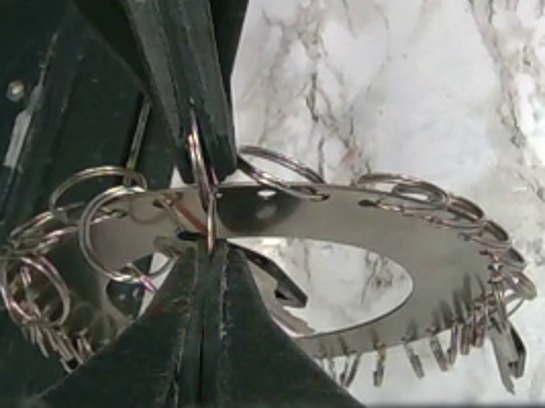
### how far apart the spot at pixel (488, 266) and the spot at pixel (397, 276)
Answer in m. Just the number.
0.16

### Which has more distance from the camera: the spot at pixel (319, 37) or the spot at pixel (227, 227)?
spot at pixel (319, 37)

### Can you tell how far the spot at pixel (160, 325) is from the camera? Answer in m. Just the number.
0.11

### Nearer to camera: the spot at pixel (397, 276), or the spot at pixel (98, 362)?
spot at pixel (98, 362)

### Find the depth of the spot at pixel (182, 341). Answer in m. Just the number.
0.10

### quick q: the spot at pixel (488, 266) under 0.09 meters from the cam?
nope

